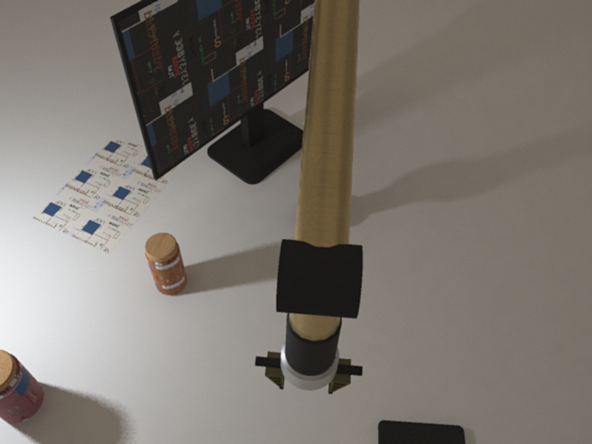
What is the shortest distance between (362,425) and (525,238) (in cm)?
56.6

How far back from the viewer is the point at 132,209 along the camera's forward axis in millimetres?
1289

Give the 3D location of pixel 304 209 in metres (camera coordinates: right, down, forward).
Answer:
(0.008, -0.012, 0.511)

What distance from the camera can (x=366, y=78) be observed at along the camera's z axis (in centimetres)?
158.0

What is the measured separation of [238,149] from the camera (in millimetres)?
1393

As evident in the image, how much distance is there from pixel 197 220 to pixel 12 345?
0.443 meters

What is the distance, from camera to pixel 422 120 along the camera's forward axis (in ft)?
4.861

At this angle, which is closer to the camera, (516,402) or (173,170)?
(516,402)

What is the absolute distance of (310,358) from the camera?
0.566 m

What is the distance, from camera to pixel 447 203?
1.315 m

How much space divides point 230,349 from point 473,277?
1.729ft

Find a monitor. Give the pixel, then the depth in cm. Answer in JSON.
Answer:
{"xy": [214, 78], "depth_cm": 113.5}

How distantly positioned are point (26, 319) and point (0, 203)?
321 mm

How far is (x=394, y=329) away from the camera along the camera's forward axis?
1.120m

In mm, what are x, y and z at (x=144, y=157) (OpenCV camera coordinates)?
(-368, -158, 1386)

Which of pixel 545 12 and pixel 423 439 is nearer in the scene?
pixel 423 439

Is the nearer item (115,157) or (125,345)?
(125,345)

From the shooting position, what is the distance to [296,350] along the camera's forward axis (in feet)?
1.852
